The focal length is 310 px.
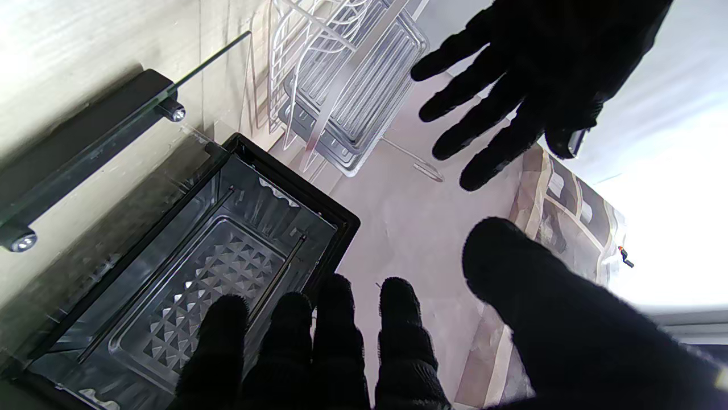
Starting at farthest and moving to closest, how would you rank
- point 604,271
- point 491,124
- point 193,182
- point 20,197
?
point 604,271, point 193,182, point 491,124, point 20,197

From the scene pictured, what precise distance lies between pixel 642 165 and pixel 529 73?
1029 millimetres

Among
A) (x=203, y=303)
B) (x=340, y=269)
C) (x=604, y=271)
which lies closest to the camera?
(x=203, y=303)

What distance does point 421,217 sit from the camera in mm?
740

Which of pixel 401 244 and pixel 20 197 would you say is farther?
pixel 401 244

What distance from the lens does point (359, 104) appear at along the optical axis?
50.7 cm

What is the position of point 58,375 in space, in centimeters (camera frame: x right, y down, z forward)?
(-22.2, 13.0, 23.1)

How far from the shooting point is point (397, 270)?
0.679m

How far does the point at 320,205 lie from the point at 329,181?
14.99 inches

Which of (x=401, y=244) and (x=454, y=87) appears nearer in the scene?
(x=454, y=87)

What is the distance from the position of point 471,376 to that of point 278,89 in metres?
0.670

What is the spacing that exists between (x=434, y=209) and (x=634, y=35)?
2.011 ft

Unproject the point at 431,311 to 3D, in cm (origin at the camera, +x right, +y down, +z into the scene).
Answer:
(17.2, 23.0, 66.8)

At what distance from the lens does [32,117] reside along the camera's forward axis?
14.1 centimetres

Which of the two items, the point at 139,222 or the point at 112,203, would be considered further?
the point at 139,222

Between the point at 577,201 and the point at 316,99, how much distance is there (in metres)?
0.902

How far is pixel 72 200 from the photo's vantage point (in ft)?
0.662

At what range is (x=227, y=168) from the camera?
0.362 m

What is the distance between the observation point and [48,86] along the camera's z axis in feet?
0.456

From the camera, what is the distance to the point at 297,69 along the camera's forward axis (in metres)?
0.416

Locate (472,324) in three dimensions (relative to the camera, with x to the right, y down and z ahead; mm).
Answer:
(266, 266, 681)

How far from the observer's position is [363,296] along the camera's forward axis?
0.640 metres

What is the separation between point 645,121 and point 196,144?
1.085m
